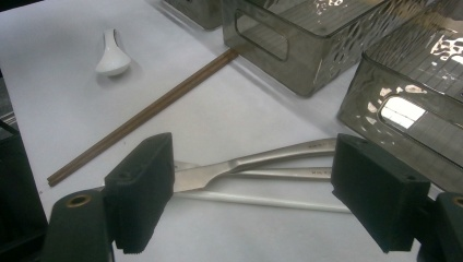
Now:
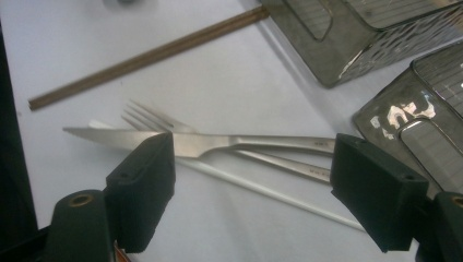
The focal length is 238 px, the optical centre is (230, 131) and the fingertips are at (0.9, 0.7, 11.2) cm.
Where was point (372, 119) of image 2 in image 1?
[355, 112]
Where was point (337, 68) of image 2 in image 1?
[309, 78]
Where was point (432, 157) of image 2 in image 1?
[424, 130]
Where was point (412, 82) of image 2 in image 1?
[373, 70]
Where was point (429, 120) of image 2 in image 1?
[399, 95]
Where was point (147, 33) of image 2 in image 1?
[138, 96]
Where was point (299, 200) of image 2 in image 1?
[310, 203]
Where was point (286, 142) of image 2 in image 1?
[282, 153]
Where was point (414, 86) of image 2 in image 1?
[377, 73]
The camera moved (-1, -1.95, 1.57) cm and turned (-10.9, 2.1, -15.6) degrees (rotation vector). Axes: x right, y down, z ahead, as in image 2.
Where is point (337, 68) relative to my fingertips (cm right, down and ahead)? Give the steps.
Match in image 1: (309, 78)
Lens distortion: small, but the shift is too small to rely on once the turn is undone
Estimated depth ≈ 21.6 cm
Right of the camera = (x - centre x) × depth / focal length = (337 - 230) × 21.6 / 238 = 9.7 cm
Down from the camera = (y - centre y) × depth / focal length = (68 - 131) × 21.6 / 238 = -5.7 cm
From the fingertips = (right, down, depth) - fingertips = (9.7, -5.7, 21.6) - (0.9, 0.7, 11.2) = (8.8, -6.4, 10.4) cm
Between the fingers? no
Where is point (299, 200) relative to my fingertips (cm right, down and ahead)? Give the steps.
Match in image 1: (310, 203)
Lens distortion: small
Without the rotation = (310, 203) rotated by (10.9, -2.1, 15.6) degrees = (282, 172)
Shift in y = 172 - 200 = -28 px
Pixels from centre = 172 - 131 = 41 px
Depth = (focal length × move down - pixels from centre × move ahead) / shift = (238 × (-1.95) - 41 × 1.57) / (-28) = (-464.1 - 64.37) / (-28) = -528.47 / (-28) = 18.9 cm
Right of the camera = (x - centre x) × depth / focal length = (299 - 230) × 18.9 / 238 = 5.5 cm
Down from the camera = (y - centre y) × depth / focal length = (200 - 131) × 18.9 / 238 = 5.5 cm
From the fingertips = (right, down, depth) - fingertips = (5.5, 5.5, 18.9) - (0.9, 0.7, 11.2) = (4.6, 4.8, 7.7) cm
Between the fingers? no
